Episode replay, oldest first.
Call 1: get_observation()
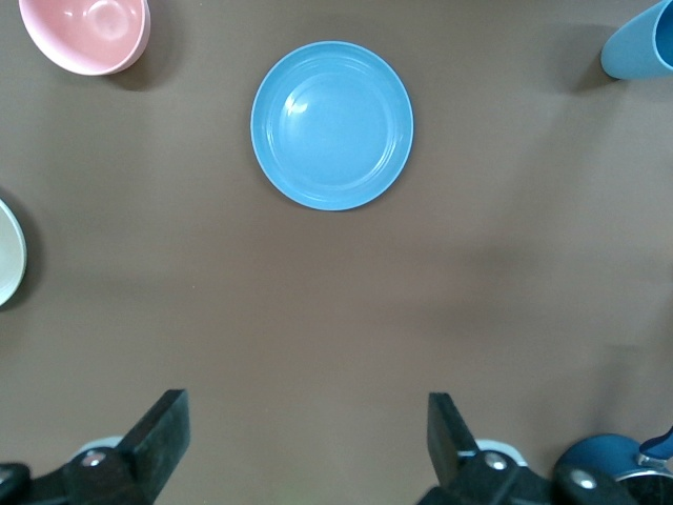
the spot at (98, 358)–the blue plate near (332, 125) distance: 48.0 cm
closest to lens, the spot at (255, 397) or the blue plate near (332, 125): the blue plate near (332, 125)
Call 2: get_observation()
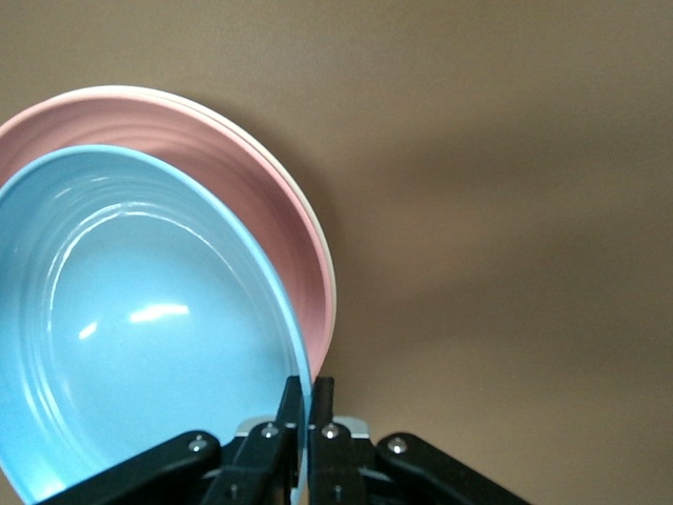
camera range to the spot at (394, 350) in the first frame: 59.3 cm
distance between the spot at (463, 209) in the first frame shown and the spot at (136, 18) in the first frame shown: 46.4 cm
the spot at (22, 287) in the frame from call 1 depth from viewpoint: 57.5 cm
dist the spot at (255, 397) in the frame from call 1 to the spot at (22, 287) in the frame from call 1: 36.8 cm
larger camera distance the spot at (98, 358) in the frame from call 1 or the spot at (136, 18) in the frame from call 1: the spot at (98, 358) in the frame from call 1
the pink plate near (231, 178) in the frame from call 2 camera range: 19.7 cm
